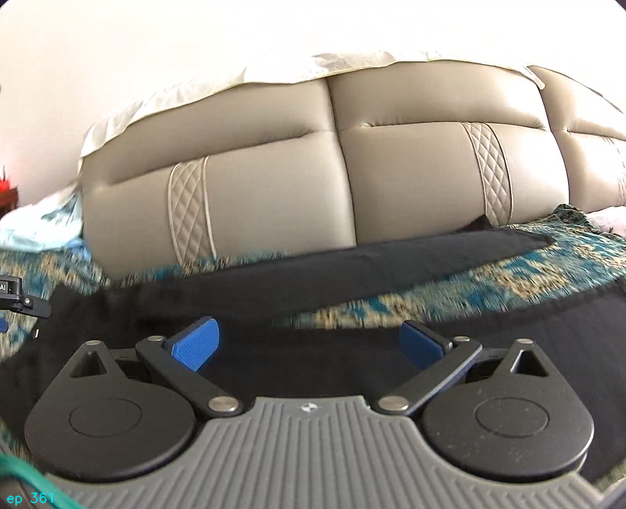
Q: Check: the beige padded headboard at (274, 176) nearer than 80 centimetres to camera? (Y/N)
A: Y.
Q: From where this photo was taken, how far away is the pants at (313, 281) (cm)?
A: Approximately 40.5 centimetres.
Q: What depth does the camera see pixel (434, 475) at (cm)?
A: Approximately 3.5 centimetres.
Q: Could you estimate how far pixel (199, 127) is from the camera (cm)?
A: Approximately 58.7 centimetres.
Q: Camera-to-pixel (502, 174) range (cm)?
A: Approximately 54.9 centimetres.
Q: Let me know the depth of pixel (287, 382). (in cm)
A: Approximately 23.2 centimetres.
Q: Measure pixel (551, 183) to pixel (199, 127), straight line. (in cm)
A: Approximately 88.7 centimetres.
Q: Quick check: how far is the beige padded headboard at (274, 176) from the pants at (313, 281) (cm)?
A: Approximately 27.2 centimetres.
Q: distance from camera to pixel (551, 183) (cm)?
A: Approximately 55.4 centimetres.
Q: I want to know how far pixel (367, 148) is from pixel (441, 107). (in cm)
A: Approximately 21.9 centimetres.
